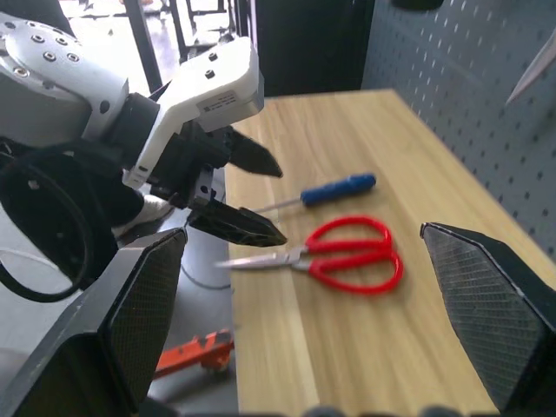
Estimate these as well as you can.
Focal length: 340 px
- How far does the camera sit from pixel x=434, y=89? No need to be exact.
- roughly 0.44m
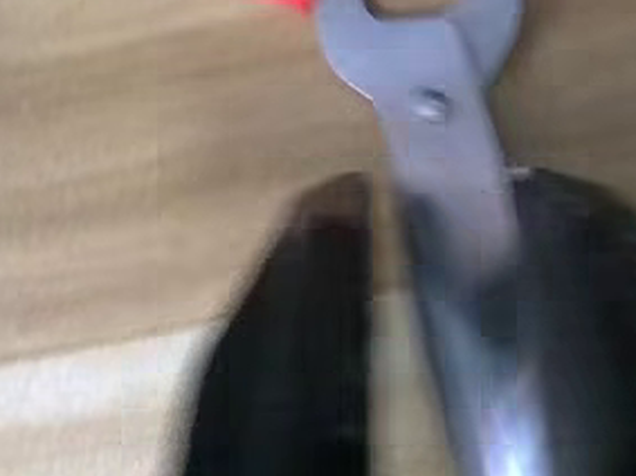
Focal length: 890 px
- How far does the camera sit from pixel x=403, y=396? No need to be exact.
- roughly 0.11m
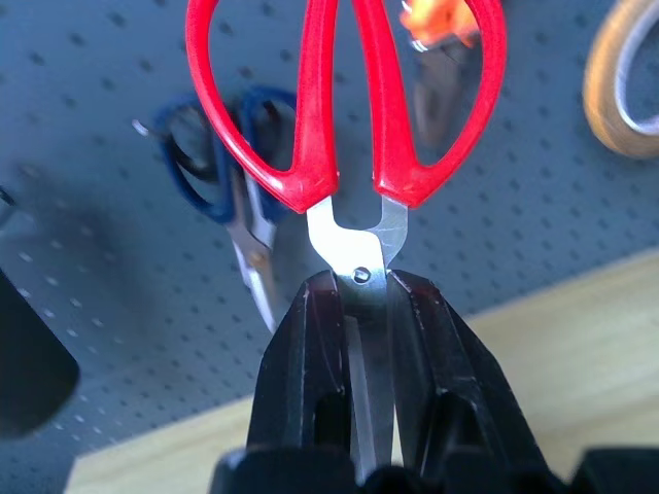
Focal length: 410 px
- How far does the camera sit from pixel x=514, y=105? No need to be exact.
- roughly 0.26m
